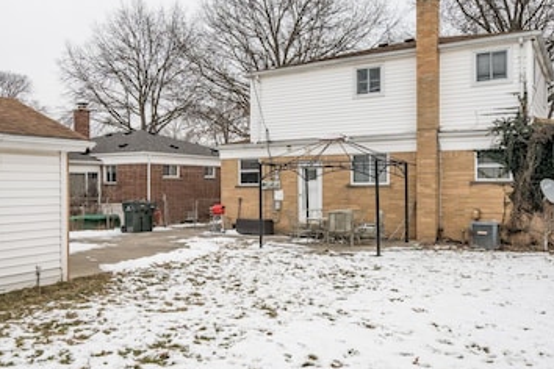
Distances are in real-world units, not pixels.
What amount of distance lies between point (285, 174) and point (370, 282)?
877 cm

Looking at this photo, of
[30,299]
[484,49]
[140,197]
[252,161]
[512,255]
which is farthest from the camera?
[140,197]

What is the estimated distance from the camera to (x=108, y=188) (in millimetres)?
22852

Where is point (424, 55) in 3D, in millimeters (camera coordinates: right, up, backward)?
(4530, 4012, -15075)

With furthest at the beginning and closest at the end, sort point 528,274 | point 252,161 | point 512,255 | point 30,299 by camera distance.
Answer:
point 252,161 > point 512,255 > point 528,274 > point 30,299

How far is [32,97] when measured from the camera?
170 feet

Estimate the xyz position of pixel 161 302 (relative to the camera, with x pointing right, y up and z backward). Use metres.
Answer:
(-1.87, -1.91, -7.39)

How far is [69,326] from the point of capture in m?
6.03

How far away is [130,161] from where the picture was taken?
22025 mm

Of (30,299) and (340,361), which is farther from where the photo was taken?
(30,299)

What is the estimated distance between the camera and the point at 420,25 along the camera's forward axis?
15178 mm

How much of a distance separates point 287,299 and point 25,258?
15.9 feet

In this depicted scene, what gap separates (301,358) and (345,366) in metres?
0.48

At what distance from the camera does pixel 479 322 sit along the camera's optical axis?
6.44 meters

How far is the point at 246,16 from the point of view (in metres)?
28.2

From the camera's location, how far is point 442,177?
14967 mm

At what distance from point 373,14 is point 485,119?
16.1 metres

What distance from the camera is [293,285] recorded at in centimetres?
877

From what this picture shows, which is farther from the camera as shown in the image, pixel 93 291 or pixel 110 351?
pixel 93 291

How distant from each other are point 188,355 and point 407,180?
11566 millimetres

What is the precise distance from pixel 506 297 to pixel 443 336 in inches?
103

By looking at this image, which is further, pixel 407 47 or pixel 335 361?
pixel 407 47

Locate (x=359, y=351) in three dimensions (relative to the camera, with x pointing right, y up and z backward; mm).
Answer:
(897, -1862, -5304)
